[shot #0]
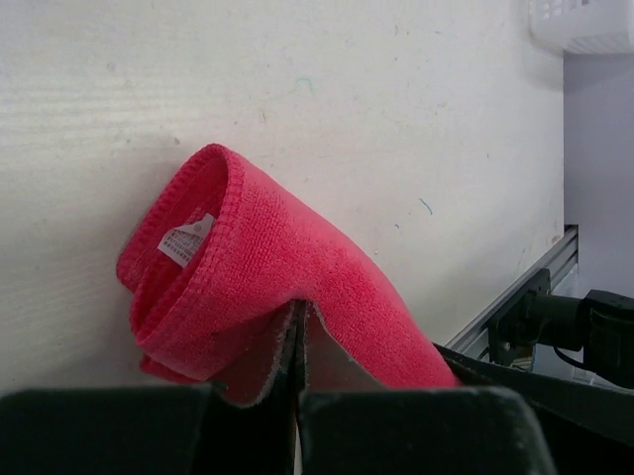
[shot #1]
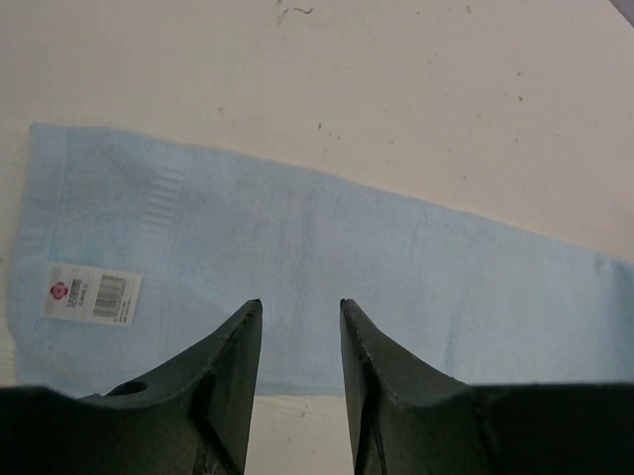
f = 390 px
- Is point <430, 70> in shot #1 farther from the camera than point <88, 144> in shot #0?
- yes
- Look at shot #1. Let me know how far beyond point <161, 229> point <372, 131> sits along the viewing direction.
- 7.8 centimeters
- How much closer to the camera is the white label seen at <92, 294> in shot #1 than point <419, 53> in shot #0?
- 6.6 centimeters
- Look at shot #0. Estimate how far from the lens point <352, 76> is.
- 24.3 centimeters
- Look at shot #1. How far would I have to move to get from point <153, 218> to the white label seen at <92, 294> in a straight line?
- 5.8 centimeters
